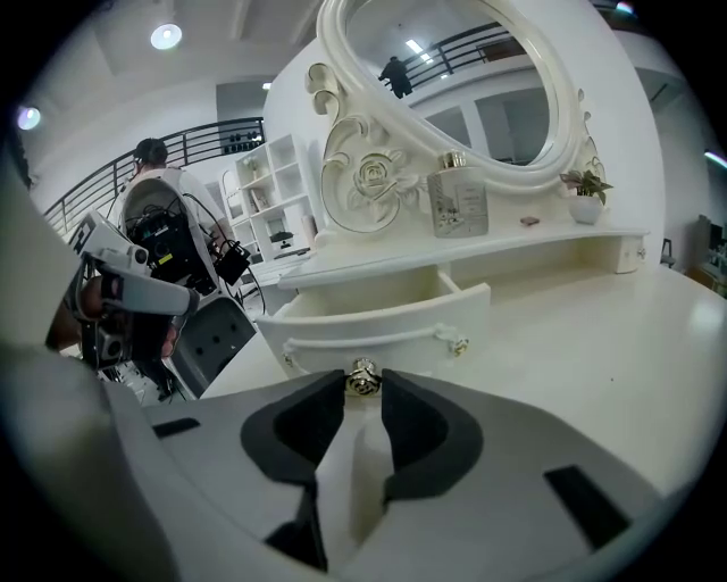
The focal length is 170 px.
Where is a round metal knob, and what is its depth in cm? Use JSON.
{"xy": [361, 380], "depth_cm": 8.5}
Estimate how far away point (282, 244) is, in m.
2.420
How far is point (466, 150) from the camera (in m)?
0.184
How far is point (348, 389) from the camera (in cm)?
8.7
